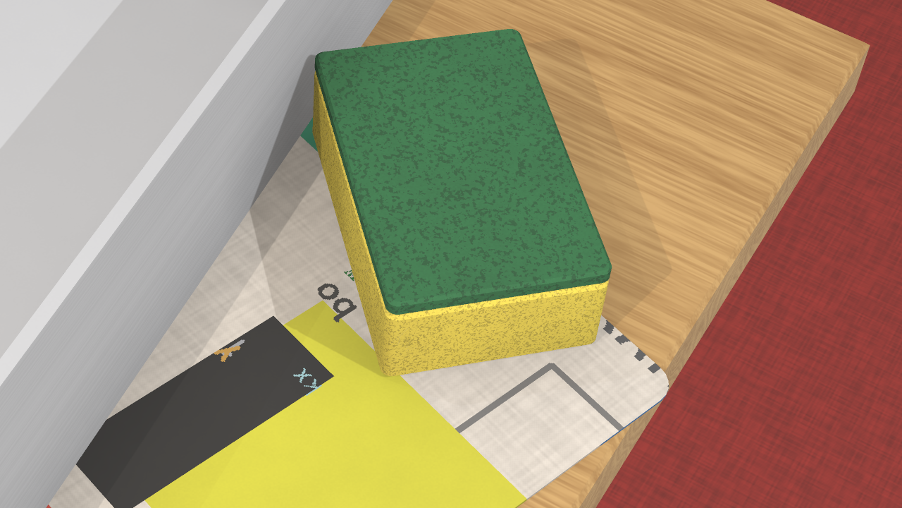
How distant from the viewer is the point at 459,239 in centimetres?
59.8

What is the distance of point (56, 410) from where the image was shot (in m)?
0.549

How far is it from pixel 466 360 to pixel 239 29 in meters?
0.167

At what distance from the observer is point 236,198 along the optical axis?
0.632m

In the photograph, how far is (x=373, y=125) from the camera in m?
0.626

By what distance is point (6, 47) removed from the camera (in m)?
0.685

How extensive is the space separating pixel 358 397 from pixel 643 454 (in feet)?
3.332

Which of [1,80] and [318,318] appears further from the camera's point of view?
[1,80]

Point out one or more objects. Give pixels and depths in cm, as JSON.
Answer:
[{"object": "sponge", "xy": [456, 202], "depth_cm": 60.7}]

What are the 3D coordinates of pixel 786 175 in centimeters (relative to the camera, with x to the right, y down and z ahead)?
(11.9, -2.8, 68.2)

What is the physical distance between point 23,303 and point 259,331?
0.075m

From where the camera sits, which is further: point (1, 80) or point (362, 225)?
point (1, 80)

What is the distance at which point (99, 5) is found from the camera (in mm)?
702

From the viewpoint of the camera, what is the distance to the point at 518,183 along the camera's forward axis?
0.614 meters

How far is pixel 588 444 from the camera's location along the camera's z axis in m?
0.599

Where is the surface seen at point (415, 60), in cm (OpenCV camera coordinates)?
(-1.2, -6.5, 64.6)

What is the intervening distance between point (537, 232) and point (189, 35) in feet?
0.556

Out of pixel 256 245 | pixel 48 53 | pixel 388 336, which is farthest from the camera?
pixel 48 53
